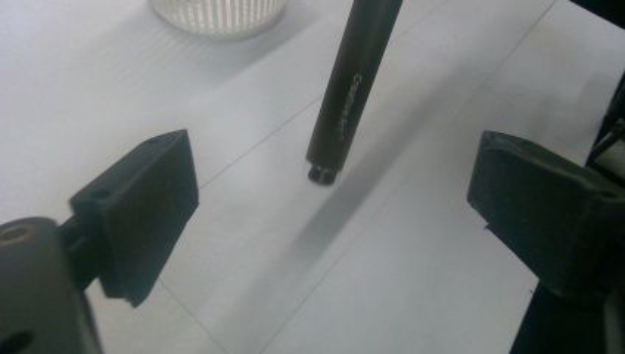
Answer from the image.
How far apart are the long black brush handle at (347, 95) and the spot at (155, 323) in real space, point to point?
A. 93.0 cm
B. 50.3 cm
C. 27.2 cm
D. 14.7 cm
D
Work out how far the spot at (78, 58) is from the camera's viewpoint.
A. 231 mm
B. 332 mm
A
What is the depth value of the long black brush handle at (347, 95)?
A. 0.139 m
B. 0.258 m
A
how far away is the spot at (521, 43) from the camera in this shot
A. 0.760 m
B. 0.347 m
B
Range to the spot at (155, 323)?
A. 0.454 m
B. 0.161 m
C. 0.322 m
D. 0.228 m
B
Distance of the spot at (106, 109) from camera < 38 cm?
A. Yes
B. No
A
